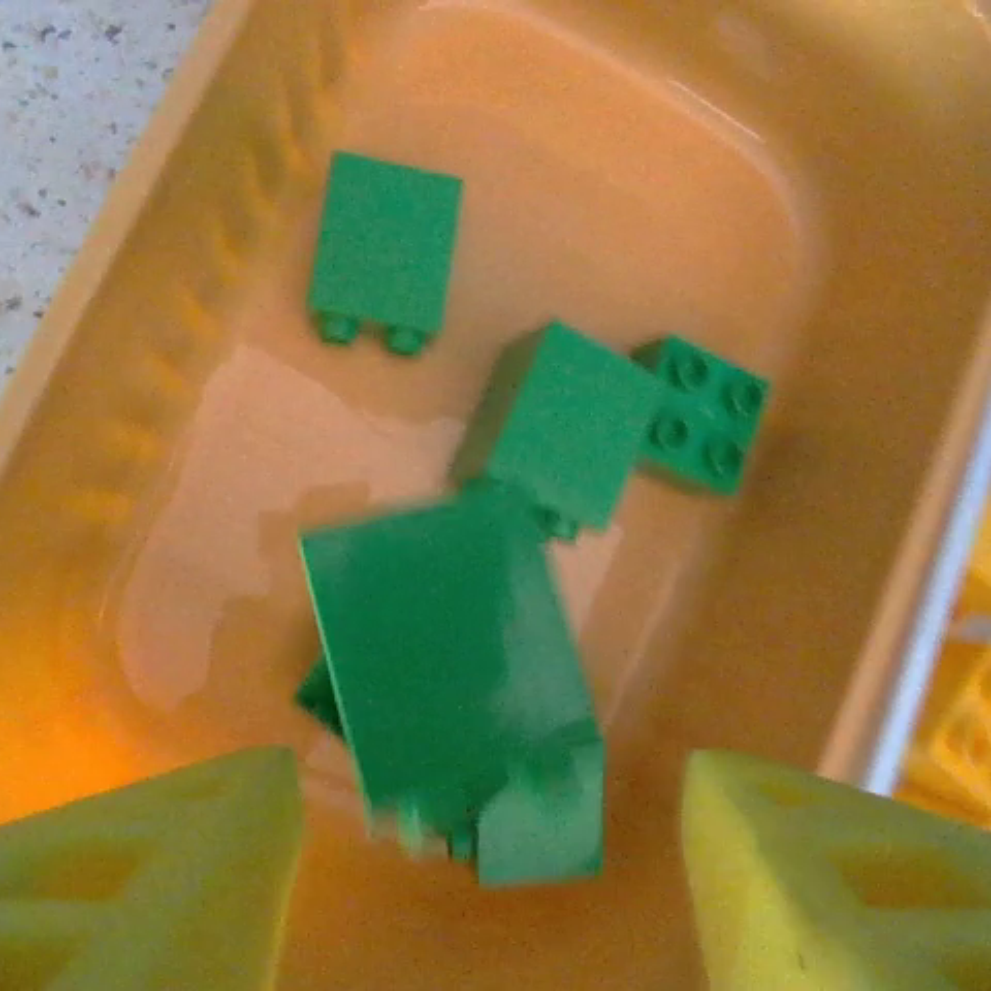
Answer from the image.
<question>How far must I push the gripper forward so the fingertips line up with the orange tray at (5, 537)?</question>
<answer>4.7 centimetres</answer>
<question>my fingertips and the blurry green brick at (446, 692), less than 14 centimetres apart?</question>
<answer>Yes</answer>
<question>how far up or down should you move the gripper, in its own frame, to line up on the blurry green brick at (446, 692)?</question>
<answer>3.1 centimetres down</answer>
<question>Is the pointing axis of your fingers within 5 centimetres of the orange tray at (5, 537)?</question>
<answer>No</answer>
